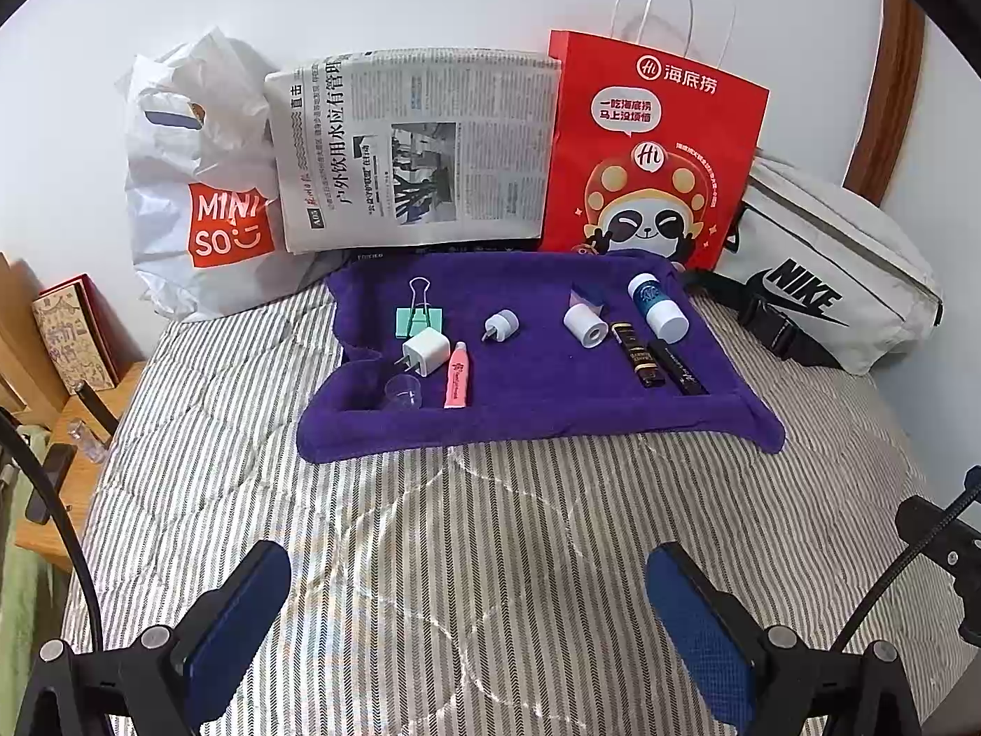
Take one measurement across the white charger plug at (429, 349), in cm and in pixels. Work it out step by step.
True span ~ 3.8 cm
Edges: (408, 364), (446, 338)
Span in pixels = sqrt((446 - 408)**2 + (364 - 338)**2) = 46 px
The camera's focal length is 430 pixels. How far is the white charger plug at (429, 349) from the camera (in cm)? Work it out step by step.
Distance from the camera = focal length * true span / span in pixels = 430 * 3.8 / 46 = 35.5 cm
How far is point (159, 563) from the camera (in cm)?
24.6
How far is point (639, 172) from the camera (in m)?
0.36
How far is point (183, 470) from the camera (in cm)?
29.5
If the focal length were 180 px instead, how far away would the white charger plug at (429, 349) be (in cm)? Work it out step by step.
Distance from the camera = focal length * true span / span in pixels = 180 * 3.8 / 46 = 14.9 cm
